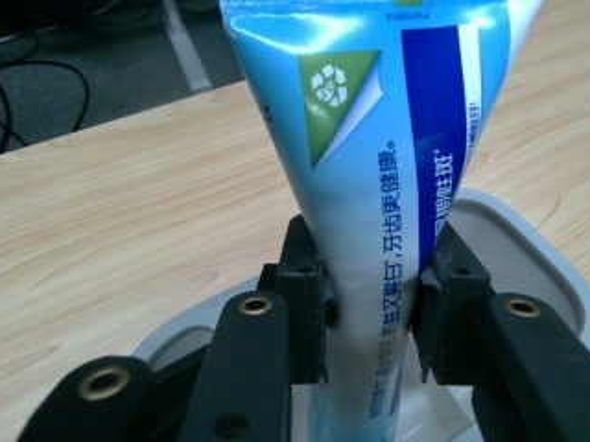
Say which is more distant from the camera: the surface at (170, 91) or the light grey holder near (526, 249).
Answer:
surface at (170, 91)
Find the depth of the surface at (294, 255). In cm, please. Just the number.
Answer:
8.5
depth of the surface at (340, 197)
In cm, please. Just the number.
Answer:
7.4
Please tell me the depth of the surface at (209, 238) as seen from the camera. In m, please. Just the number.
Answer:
0.279
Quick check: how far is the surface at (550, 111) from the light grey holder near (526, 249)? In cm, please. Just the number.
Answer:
26.4
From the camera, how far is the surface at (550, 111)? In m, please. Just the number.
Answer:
0.337
